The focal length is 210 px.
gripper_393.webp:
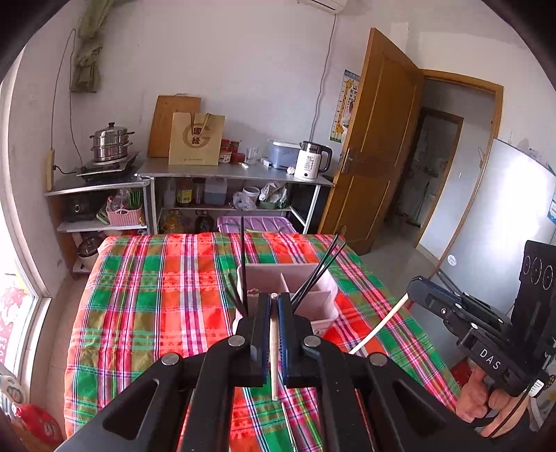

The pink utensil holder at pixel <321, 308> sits 34.7 centimetres from the camera.
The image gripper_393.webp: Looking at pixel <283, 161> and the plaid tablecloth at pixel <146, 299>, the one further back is pixel <283, 161>.
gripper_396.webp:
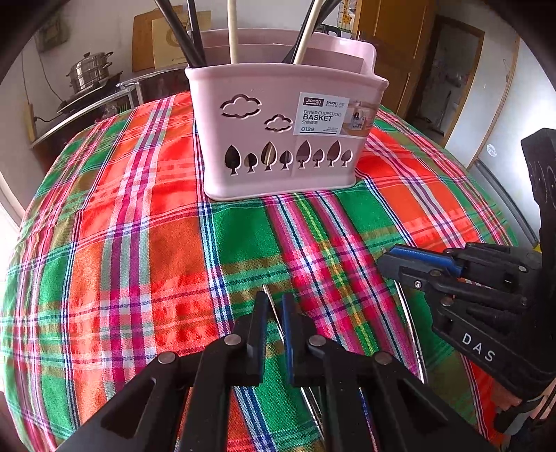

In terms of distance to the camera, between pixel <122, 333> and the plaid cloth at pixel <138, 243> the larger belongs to the plaid cloth at pixel <138, 243>.
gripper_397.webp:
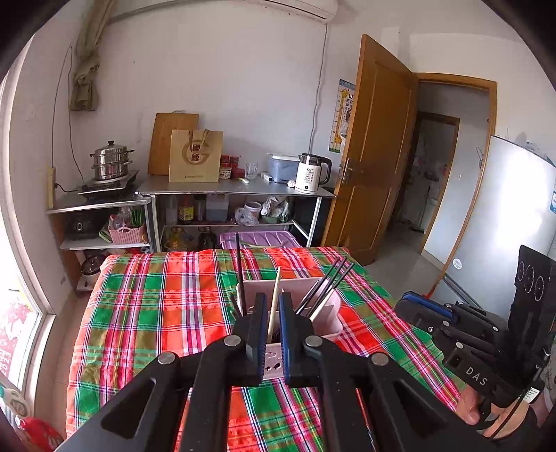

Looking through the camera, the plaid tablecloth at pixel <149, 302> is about 39.6 centimetres away.
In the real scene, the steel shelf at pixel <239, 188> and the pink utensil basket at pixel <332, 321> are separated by 103.5 centimetres, point to point.
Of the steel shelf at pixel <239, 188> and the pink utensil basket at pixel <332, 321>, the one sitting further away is the steel shelf.
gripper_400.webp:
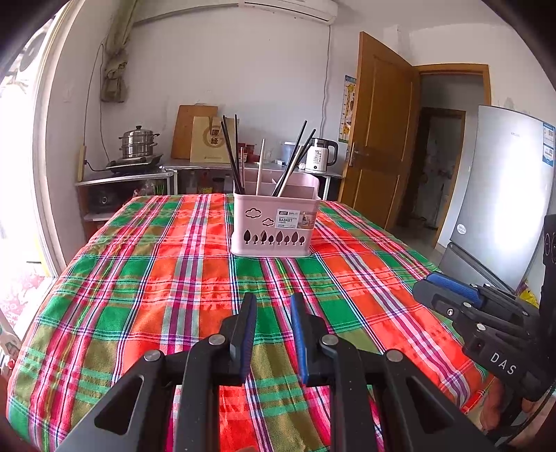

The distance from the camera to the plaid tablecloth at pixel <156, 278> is 28.1 centimetres.
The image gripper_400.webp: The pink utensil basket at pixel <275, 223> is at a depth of 35.9 centimetres.
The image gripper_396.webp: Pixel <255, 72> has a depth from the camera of 9.6 centimetres.
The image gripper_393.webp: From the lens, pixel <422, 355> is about 35.8 centimetres away.
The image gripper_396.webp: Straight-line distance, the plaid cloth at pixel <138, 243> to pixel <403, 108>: 200.9 centimetres.
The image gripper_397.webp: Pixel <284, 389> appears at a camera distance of 29.1 centimetres.
